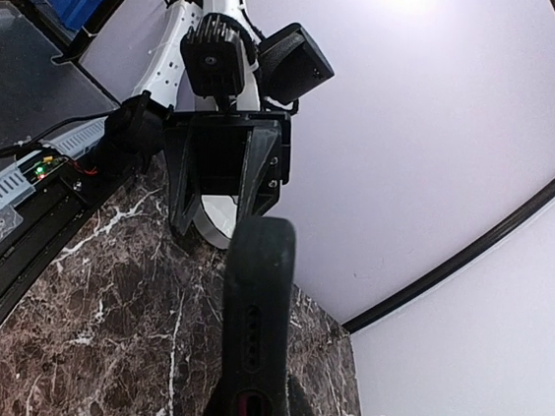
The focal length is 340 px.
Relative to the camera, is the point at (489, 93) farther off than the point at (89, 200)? yes
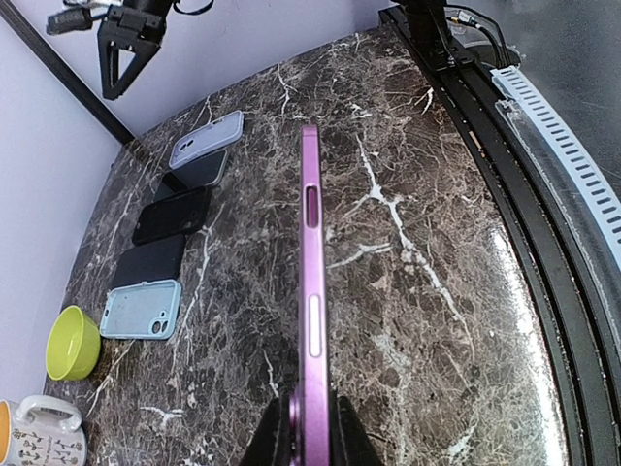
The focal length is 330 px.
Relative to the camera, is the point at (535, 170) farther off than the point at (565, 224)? yes
